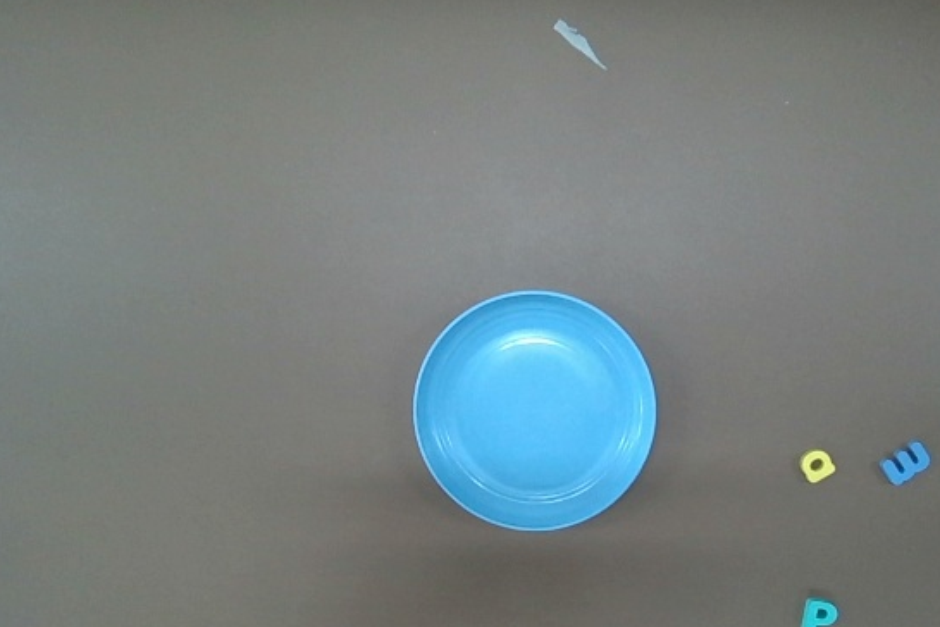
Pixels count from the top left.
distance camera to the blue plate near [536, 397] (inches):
22.1
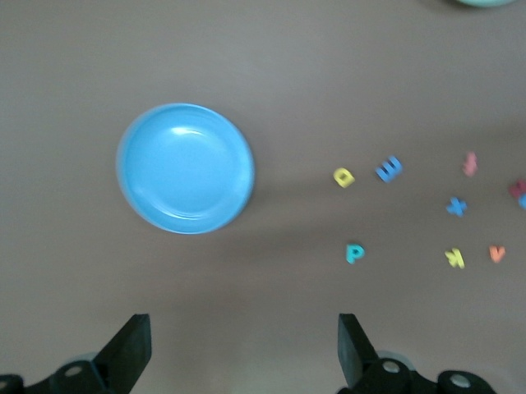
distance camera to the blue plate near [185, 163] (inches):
19.4
